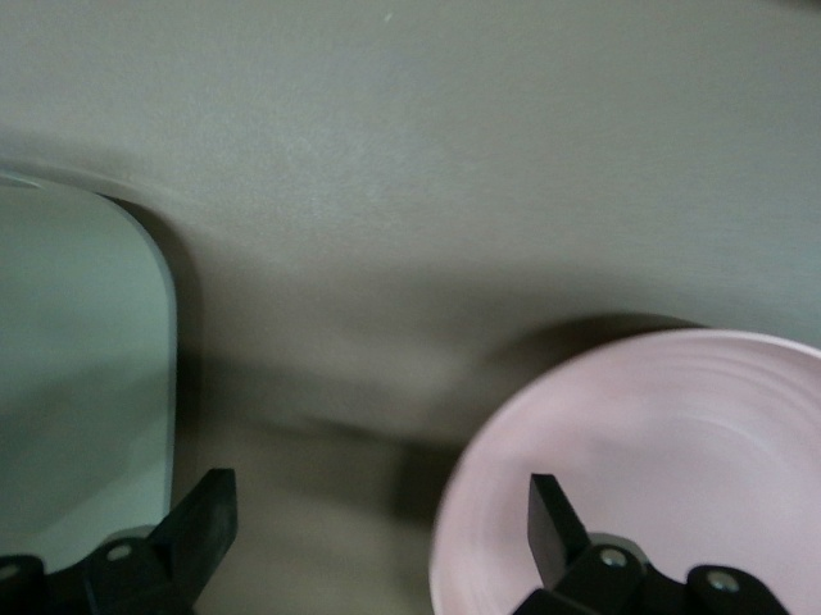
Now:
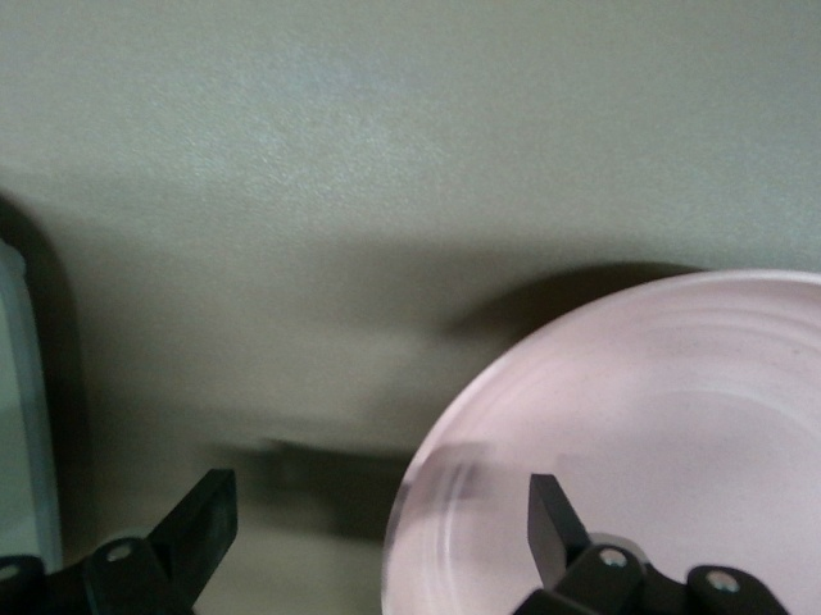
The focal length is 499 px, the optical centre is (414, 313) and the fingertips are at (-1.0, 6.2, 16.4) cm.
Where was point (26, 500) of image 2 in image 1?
[161, 452]
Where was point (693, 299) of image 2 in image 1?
[690, 347]
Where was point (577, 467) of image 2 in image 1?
[591, 472]
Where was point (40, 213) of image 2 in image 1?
[186, 231]
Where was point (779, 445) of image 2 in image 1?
[755, 467]
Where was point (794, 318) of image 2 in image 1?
[768, 369]
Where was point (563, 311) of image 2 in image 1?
[584, 348]
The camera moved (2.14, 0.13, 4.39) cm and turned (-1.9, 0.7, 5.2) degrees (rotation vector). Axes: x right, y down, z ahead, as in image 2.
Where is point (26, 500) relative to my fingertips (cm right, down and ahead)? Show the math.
Same point in image 1: (161, 452)
Lens distortion: small
With the camera's turn undone = (161, 452) rotated by (1.9, -0.7, -5.2) degrees = (169, 458)
Parallax in x = 169 - 26 = 143 px
Pixels from centre = 169 - 414 = -245 px
Depth = (focal length * move right - pixels from centre * move ahead) / parallax = (499 * 2.14 - (-245) * 4.39) / 143 = (1067.86 - (-1075.55)) / 143 = 2143.41 / 143 = 15.0 cm
Right of the camera ~ -11.8 cm
Down from the camera ~ 5.7 cm
Offset = (right, down, depth) - fingertips = (-11.8, 5.7, 15.0) - (-1.0, 6.2, 16.4) = (-10.8, -0.5, -1.4) cm
Between the fingers? no
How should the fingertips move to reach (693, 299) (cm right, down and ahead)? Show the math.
Same point in image 1: (690, 347)
Lens distortion: small, but the shift is too small to rely on once the turn is undone
Depth ~ 14.6 cm
Right of the camera = (x - centre x) * depth / focal length = (693 - 414) * 14.6 / 499 = 8.2 cm
Down from the camera = (y - centre y) * depth / focal length = (299 - 313) * 14.6 / 499 = -0.4 cm
Offset = (right, down, depth) - fingertips = (8.2, -0.4, 14.6) - (-1.0, 6.2, 16.4) = (9.2, -6.6, -1.8) cm
Between the fingers? no
